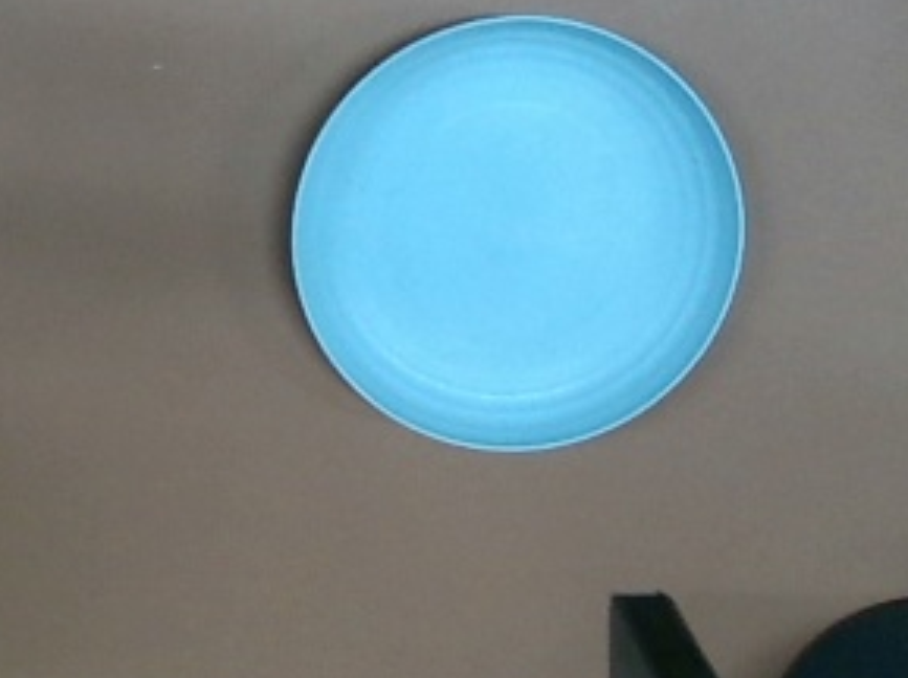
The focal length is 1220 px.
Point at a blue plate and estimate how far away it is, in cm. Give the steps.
Pixel: (523, 196)
Endpoints: (359, 390), (675, 75)
Size in pixels = sqrt((675 - 359)^2 + (390 - 75)^2) = 446 px
Actual size: about 20.2 cm
Distance from the camera = focal length * actual size / size in pixels = 1220 * 20.2 / 446 = 55.3 cm
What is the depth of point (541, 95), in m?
0.55
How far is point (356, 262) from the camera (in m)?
0.56
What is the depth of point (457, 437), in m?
0.57
